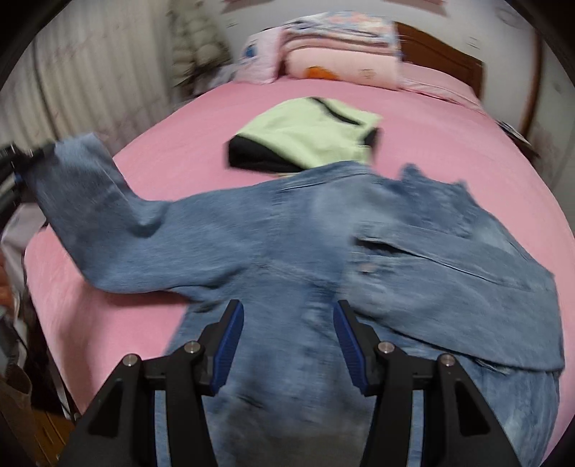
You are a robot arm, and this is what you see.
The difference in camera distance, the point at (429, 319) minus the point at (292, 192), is -135 mm.
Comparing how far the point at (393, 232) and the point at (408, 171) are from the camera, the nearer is the point at (393, 232).
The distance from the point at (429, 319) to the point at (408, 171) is 260 mm.
